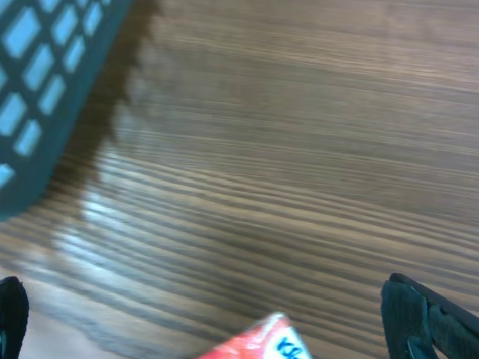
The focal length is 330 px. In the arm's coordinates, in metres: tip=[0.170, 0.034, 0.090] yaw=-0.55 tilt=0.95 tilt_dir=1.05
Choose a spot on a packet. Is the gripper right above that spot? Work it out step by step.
Packet: at (268, 341)
Going straight down, the gripper lands at: (215, 324)
Offset right in the picture ≈ 0.026 m
Offset up in the picture ≈ -0.010 m
Picture right, in the arm's axes = (cos(yaw), sin(yaw)) = (cos(-0.55), sin(-0.55)) = (0.853, -0.523)
Picture up, in the arm's axes = (-sin(yaw), cos(yaw)) = (0.523, 0.853)
Move = offset right × picture right + offset up × picture up = 0.026 × (0.853, -0.523) + (-0.010) × (0.523, 0.853) = (0.017, -0.022) m
Goal = tip + move = (0.170, 0.034) + (0.017, -0.022) = (0.187, 0.012) m
Distance to move = √(0.017² + (-0.022)²) = 0.028 m
Lined up (within 0.02 m)? 0.028 ≥ 0.02, so no
